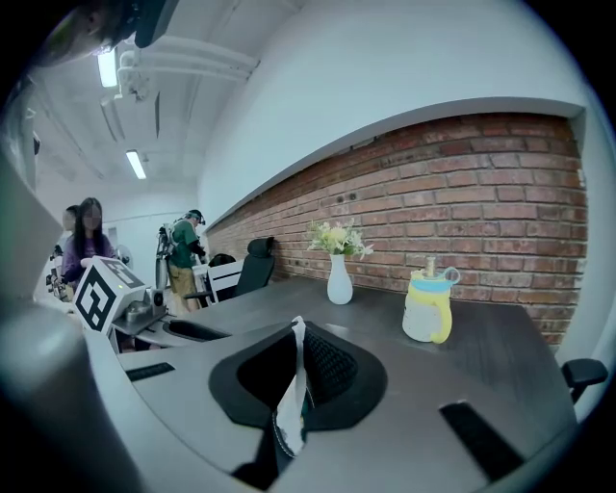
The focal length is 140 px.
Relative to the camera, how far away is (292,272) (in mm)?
1087

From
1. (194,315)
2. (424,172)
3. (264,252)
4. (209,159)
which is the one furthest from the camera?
(209,159)

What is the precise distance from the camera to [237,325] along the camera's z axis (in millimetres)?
476

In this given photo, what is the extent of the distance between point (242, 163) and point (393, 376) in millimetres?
1608

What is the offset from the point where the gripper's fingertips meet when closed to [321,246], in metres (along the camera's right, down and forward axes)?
(0.069, -0.071, 0.494)

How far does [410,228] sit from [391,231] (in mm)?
80

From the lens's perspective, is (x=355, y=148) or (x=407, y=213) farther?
(x=355, y=148)

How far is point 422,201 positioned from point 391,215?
13.4cm

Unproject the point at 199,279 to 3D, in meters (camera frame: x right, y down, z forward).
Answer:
(-1.205, 0.330, 1.409)

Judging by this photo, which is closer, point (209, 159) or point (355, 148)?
point (355, 148)

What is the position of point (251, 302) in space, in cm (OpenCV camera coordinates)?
(-27.0, 25.7, 66.5)

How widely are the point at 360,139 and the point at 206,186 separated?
3.001m

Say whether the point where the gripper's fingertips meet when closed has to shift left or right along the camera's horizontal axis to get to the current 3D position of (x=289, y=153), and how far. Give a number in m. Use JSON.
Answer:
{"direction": "left", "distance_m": 0.092}

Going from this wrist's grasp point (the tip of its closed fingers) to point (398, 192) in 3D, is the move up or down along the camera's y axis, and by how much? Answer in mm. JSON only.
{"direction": "up", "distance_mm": 290}

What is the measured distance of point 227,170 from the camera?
4.747 ft

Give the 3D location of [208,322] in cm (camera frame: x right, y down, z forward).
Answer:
(-40.7, 29.7, 50.0)

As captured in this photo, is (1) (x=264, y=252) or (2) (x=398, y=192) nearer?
(2) (x=398, y=192)

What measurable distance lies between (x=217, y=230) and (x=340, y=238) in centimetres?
288.1

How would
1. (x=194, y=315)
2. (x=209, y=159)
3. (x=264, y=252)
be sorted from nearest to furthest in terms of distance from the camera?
(x=194, y=315), (x=264, y=252), (x=209, y=159)

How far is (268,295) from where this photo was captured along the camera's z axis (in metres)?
0.740

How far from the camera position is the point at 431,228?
0.449 metres

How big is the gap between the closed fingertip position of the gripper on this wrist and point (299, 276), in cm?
89.2

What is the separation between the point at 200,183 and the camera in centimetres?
289.6

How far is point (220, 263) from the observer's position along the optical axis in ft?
4.472

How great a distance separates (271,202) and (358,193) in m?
0.726

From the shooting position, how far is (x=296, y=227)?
0.969 m

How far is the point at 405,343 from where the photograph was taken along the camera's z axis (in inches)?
11.84
